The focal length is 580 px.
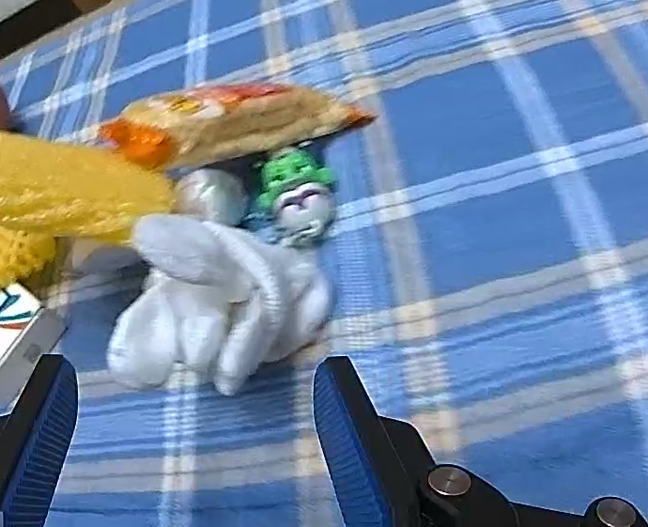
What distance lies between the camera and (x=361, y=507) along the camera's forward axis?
0.086 meters

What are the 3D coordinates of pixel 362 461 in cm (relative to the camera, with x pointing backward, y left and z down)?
(-8.9, -0.7, 3.1)

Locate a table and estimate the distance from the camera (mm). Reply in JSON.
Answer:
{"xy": [541, 328], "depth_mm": 174}

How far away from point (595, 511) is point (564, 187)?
0.465 feet

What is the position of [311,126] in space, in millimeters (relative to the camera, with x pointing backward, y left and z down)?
(-230, 4, -55)

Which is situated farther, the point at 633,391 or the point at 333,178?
the point at 333,178

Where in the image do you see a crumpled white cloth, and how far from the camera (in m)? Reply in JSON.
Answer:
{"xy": [223, 300], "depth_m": 0.152}

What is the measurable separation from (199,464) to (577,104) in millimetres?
194

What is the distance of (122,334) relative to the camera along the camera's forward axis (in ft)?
0.465

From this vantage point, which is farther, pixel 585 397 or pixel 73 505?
pixel 73 505

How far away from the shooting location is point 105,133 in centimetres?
20.6

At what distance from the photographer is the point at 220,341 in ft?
0.489

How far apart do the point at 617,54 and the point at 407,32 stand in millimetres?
103

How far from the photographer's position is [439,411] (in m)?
0.170

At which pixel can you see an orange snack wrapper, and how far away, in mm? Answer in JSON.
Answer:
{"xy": [240, 127], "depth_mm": 212}

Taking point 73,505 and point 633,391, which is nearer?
point 633,391

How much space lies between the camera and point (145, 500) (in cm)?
17.7

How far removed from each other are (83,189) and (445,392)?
12.4cm

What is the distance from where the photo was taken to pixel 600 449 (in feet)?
0.488

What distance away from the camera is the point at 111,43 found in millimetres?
349

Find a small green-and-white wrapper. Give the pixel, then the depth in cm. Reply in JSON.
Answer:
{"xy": [294, 188], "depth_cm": 20.9}
